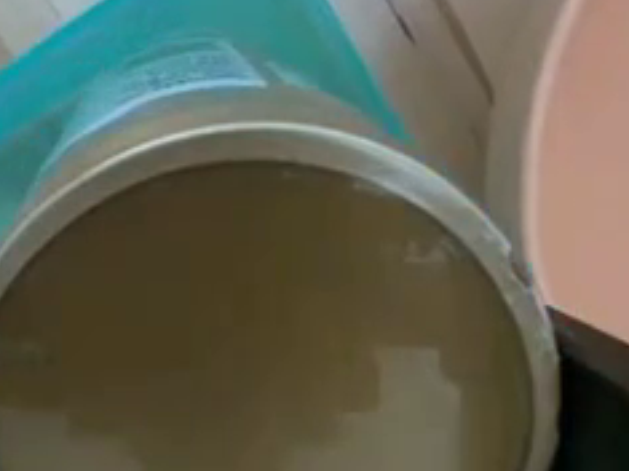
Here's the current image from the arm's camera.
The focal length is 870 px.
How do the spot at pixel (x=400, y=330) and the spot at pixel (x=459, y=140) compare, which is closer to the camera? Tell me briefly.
The spot at pixel (x=400, y=330), by the look of it.
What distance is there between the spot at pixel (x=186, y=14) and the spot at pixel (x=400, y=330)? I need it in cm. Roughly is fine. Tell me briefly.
About 15 cm apart.
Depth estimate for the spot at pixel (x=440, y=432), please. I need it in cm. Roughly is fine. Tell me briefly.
Somewhere near 9 cm.
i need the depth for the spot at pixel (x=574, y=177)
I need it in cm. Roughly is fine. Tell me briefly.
About 21 cm from the camera.
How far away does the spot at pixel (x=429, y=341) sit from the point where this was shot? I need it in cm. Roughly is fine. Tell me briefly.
Around 9 cm.
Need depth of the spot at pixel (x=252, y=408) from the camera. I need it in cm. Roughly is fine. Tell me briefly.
Looks like 8 cm.
